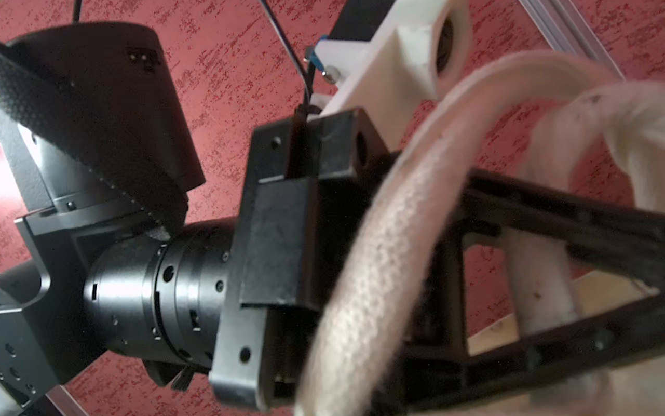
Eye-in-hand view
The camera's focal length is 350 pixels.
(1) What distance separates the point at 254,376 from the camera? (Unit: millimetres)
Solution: 65 millimetres
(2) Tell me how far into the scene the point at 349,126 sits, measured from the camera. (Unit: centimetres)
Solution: 8.2 centimetres
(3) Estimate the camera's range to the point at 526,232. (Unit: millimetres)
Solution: 96 millimetres
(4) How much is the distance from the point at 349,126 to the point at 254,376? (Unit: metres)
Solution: 0.054 metres
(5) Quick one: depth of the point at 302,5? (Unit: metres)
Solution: 0.550 metres
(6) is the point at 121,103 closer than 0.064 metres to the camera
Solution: no
